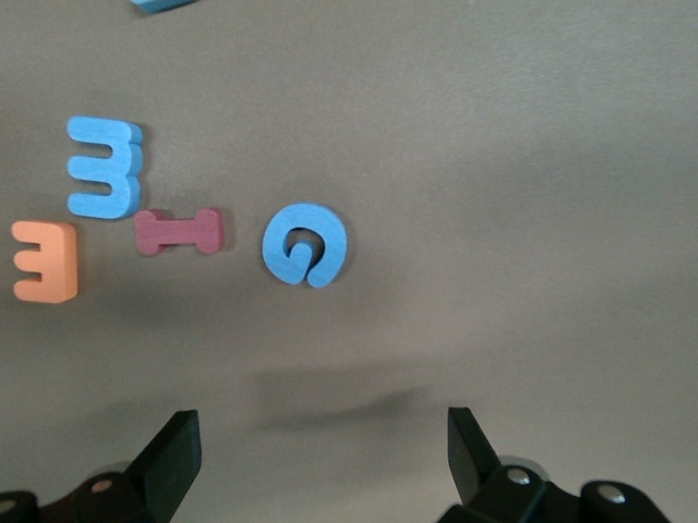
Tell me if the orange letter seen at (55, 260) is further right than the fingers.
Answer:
No.
